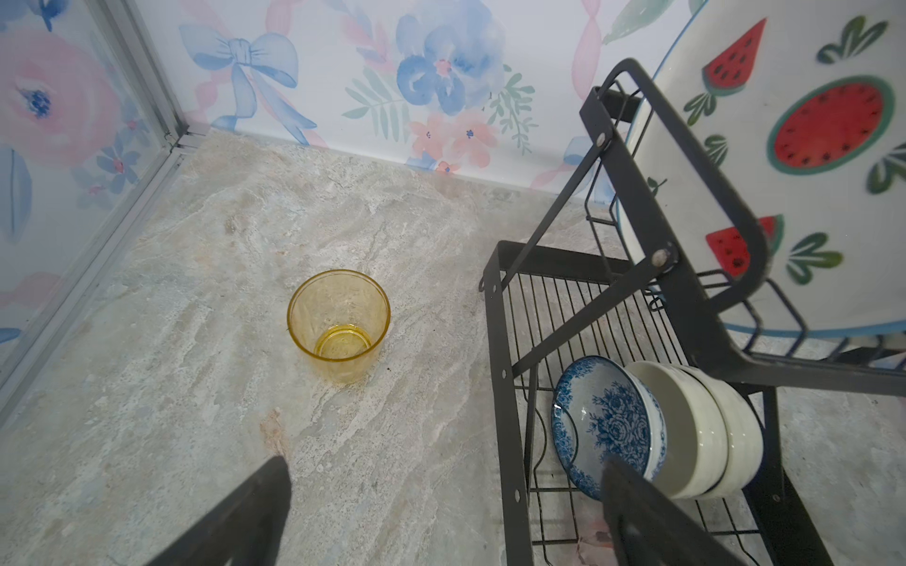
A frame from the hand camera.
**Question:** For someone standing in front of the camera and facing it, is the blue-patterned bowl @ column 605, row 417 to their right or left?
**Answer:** left

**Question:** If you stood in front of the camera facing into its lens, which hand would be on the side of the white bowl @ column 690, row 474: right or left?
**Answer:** left

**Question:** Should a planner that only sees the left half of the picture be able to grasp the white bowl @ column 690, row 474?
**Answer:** no

